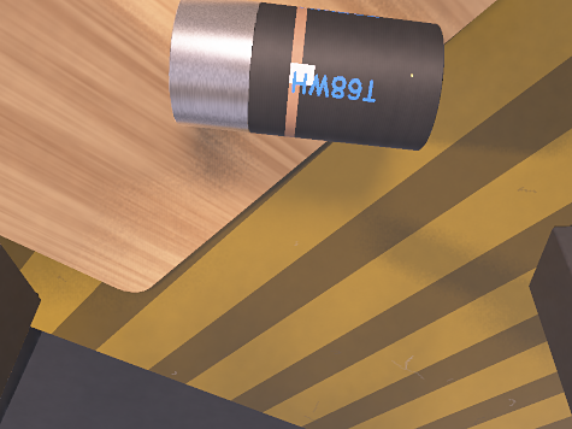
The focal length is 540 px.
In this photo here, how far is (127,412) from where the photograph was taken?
2144 millimetres

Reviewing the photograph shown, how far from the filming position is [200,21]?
0.316 ft

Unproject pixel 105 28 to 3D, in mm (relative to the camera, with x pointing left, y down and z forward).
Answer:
(39, -41, 119)

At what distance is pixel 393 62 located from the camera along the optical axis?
95 millimetres

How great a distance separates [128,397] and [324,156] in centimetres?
209.9

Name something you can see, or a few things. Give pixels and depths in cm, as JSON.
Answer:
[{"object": "battery", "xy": [305, 72], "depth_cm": 9.6}]

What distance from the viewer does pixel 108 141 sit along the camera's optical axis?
143 mm

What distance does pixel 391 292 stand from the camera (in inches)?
7.27

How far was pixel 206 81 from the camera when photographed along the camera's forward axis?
97mm

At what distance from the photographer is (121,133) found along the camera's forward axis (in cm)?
14.1

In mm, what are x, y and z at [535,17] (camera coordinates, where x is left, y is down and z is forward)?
(-54, -42, 109)

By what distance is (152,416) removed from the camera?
2.16 m

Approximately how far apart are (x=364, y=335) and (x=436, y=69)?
132 mm

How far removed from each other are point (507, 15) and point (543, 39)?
11mm
